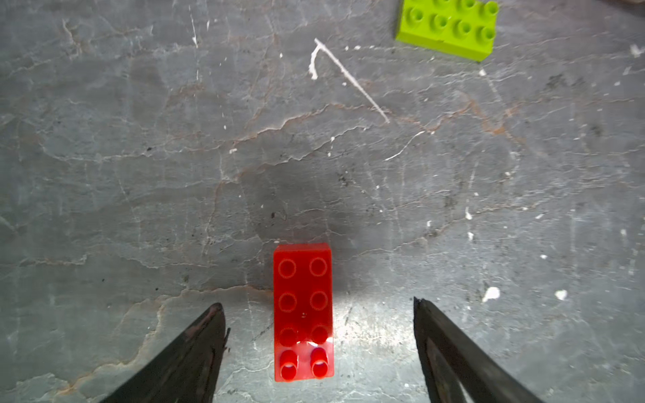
- Imagine arms parked at each side of the frame. Which arm, left or right, would need to stretch more to reach the lime green lego seen at (448, 26)?
= left
- If the camera had to face away from the lime green lego seen at (448, 26), which way would it rotate, right or left?
= left
